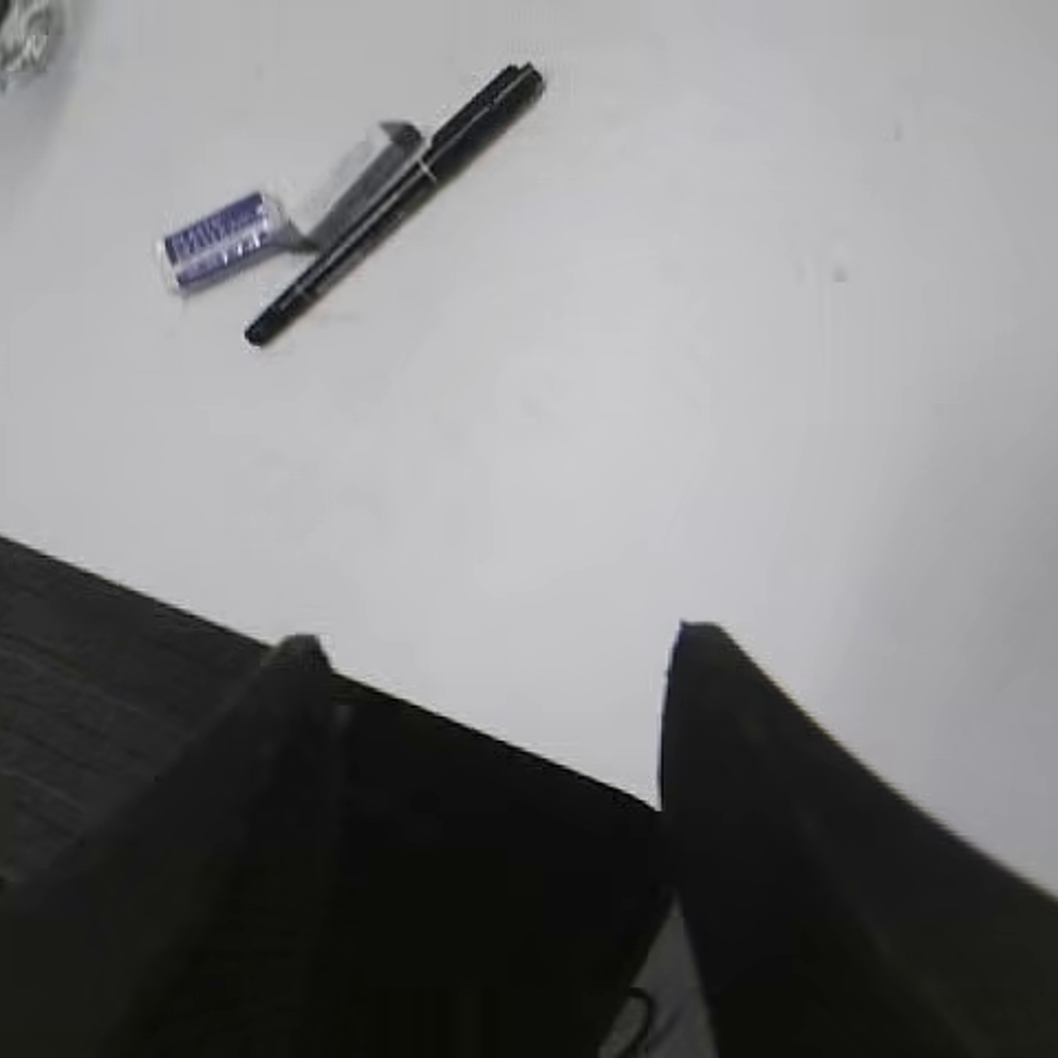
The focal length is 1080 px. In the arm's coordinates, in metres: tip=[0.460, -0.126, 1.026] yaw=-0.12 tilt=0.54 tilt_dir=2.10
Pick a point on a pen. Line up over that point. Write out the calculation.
Pen: pixel (514, 89)
Spot straight below the gripper: (737, 563)
Gap right in the picture ≈ -0.073 m
Gap up in the picture ≈ 0.157 m
Picture right, in the arm's axes = (cos(yaw), sin(yaw)) = (cos(-0.12), sin(-0.12)) = (0.993, -0.120)
Picture up, in the arm's axes = (-sin(yaw), cos(yaw)) = (0.120, 0.993)
Move = gap right × picture right + gap up × picture up = -0.073 × (0.993, -0.120) + 0.157 × (0.120, 0.993) = (-0.054, 0.165) m
Target = tip + move = (0.460, -0.126) + (-0.054, 0.165) = (0.406, 0.039) m
Length of the move = √((-0.054)² + 0.165²) = 0.174 m
Already lined up (within 0.02 m)? 0.174 ≥ 0.02, so no
